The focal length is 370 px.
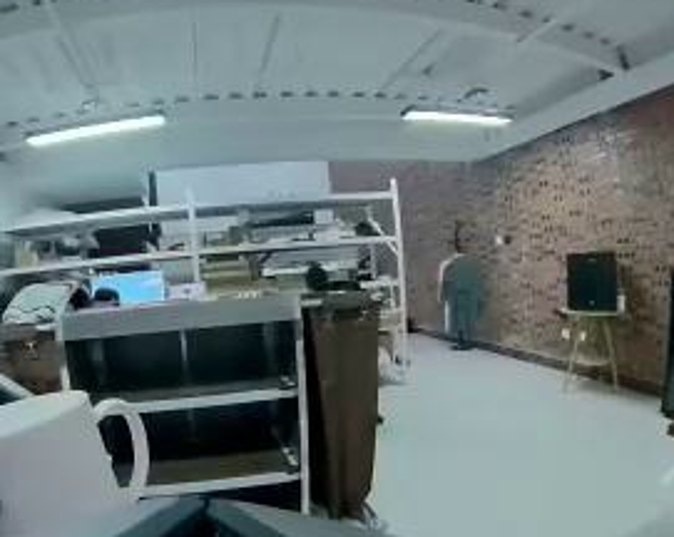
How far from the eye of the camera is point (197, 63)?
2.706 m

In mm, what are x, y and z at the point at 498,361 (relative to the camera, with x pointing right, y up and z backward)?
(1978, -1059, -4544)

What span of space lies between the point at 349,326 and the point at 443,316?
199.49 inches

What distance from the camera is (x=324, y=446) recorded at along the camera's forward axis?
1.208 metres

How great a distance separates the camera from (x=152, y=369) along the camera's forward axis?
53.16 inches

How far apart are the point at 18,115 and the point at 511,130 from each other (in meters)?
5.226

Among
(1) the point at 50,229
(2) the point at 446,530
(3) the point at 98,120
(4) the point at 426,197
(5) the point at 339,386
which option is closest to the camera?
(5) the point at 339,386

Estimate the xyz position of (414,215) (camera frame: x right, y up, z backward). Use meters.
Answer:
(1.305, 0.897, -6.601)

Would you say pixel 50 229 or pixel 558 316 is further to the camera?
pixel 558 316

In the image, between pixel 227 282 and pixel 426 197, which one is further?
pixel 426 197

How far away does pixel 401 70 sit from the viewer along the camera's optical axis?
11.203 ft

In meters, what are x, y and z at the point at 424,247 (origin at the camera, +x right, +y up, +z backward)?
(1.429, 0.351, -6.429)

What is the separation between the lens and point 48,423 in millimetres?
102

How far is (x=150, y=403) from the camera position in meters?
0.994

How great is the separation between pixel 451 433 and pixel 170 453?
203.7cm

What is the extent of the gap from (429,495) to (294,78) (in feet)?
10.949

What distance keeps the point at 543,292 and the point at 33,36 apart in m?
5.079

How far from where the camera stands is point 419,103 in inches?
161.86

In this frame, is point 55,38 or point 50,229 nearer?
point 55,38

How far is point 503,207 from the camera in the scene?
4.772 metres

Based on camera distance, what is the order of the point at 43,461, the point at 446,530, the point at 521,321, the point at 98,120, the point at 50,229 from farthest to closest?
the point at 521,321 → the point at 50,229 → the point at 98,120 → the point at 446,530 → the point at 43,461

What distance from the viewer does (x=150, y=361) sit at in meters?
1.349

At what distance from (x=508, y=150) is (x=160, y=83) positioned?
3926 millimetres
